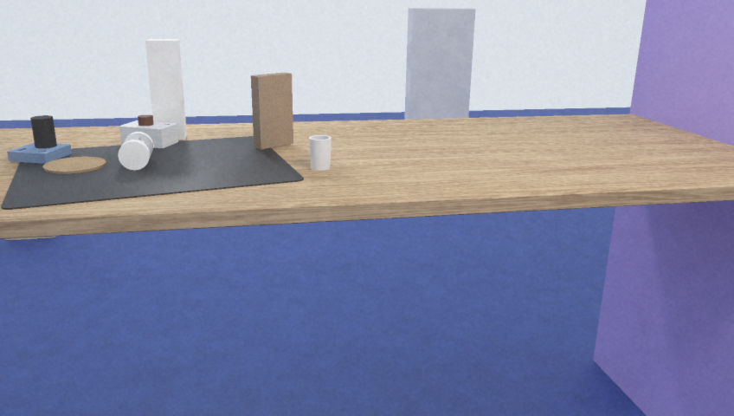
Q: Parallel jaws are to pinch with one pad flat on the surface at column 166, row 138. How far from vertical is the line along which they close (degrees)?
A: Approximately 90 deg.
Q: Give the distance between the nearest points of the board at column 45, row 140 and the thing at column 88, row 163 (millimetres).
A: Approximately 8 mm.
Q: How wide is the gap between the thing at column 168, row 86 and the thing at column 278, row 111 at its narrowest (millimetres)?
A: Approximately 169 mm.
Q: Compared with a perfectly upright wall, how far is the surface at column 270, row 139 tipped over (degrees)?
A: Approximately 0 deg.
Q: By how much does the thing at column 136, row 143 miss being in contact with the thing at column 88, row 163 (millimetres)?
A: Approximately 33 mm.
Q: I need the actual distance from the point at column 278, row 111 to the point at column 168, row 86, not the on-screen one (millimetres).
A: Approximately 234 mm.
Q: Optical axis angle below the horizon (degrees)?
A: Approximately 19 deg.
